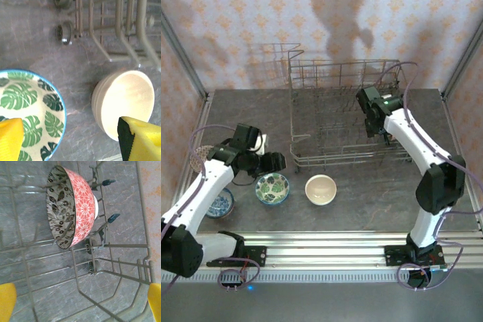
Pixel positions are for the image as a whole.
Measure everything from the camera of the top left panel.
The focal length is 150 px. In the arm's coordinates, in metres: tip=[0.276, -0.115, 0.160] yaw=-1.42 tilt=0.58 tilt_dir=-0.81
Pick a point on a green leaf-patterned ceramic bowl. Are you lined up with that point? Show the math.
Green leaf-patterned ceramic bowl: at (4, 111)
Spot straight below the gripper: (29, 87)
Offset right in the picture ≈ -0.030 m
Offset up in the picture ≈ -0.034 m
Picture right, in the arm's axes = (cos(yaw), sin(yaw)) = (cos(-1.42), sin(-1.42)) = (0.150, -0.989)
Picture up, in the arm's axes = (-sin(yaw), cos(yaw)) = (0.989, 0.150)
Move = offset right × picture right + offset up × picture up = -0.030 × (0.150, -0.989) + (-0.034) × (0.989, 0.150) = (-0.038, 0.025) m
Goal = tip + move = (0.276, -0.115) + (-0.038, 0.025) = (0.238, -0.090) m
Distance to move = √((-0.038)² + 0.025²) = 0.045 m
Lined up (within 0.02 m)? 0.045 ≥ 0.02, so no
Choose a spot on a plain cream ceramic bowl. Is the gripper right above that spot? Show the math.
Plain cream ceramic bowl: at (126, 104)
Spot straight below the gripper: (29, 87)
Offset right in the picture ≈ 0.182 m
Offset up in the picture ≈ -0.062 m
Picture right, in the arm's axes = (cos(yaw), sin(yaw)) = (cos(-1.42), sin(-1.42)) = (0.150, -0.989)
Picture up, in the arm's axes = (-sin(yaw), cos(yaw)) = (0.989, 0.150)
Move = offset right × picture right + offset up × picture up = 0.182 × (0.150, -0.989) + (-0.062) × (0.989, 0.150) = (-0.034, -0.189) m
Goal = tip + move = (0.276, -0.115) + (-0.034, -0.189) = (0.242, -0.304) m
Distance to move = √((-0.034)² + (-0.189)²) = 0.192 m
Lined up (within 0.02 m)? 0.192 ≥ 0.02, so no
